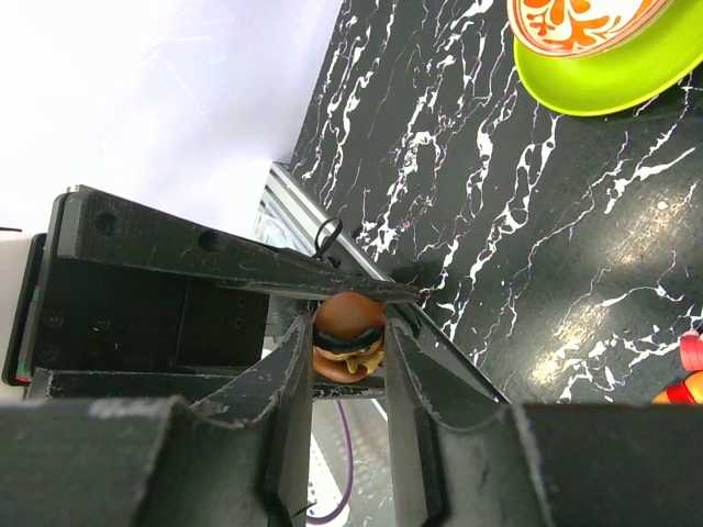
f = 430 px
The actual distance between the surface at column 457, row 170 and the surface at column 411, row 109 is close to 4 inches.
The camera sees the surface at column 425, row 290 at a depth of 18 inches.
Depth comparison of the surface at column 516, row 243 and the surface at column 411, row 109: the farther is the surface at column 411, row 109.
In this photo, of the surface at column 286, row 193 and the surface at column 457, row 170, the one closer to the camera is the surface at column 457, row 170.
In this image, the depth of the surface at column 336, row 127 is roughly 23 inches.
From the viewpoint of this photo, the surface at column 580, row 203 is 13 inches away.
